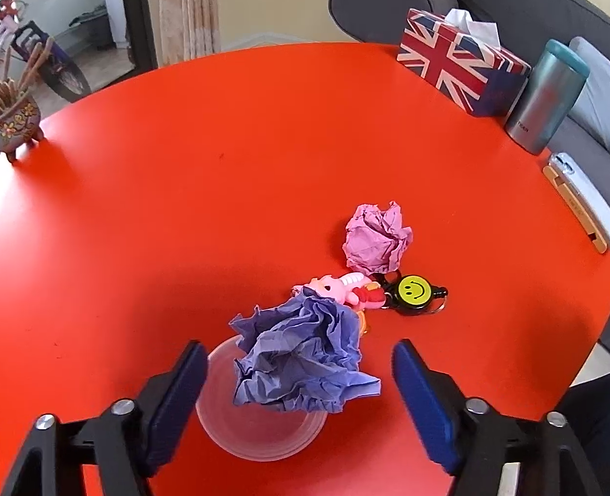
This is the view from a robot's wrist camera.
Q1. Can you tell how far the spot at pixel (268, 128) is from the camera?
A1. 25.4 cm

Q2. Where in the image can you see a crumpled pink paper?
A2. (378, 238)

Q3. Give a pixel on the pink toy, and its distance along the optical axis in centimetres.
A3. (341, 288), 14.8 cm

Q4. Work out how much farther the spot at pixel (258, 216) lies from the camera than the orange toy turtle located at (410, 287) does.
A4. This photo doesn't show any orange toy turtle.

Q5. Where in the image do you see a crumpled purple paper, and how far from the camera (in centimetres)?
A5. (301, 360), 9.7 cm

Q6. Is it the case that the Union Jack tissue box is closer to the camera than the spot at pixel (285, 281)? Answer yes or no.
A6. no

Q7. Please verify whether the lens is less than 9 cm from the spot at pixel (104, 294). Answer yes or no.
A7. no

